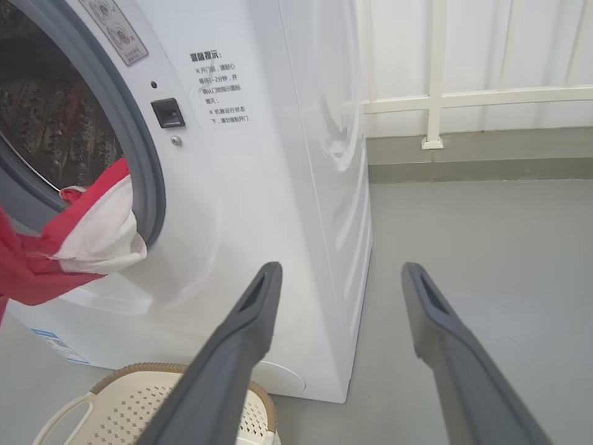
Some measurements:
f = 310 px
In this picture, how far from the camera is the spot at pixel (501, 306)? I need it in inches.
Roughly 20.5 inches
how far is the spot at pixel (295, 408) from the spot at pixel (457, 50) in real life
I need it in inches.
Roughly 39.0 inches
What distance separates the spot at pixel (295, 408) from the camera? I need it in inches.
Roughly 18.3 inches
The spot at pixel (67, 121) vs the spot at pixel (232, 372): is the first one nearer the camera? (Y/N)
N
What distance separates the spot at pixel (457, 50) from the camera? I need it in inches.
Roughly 32.7 inches
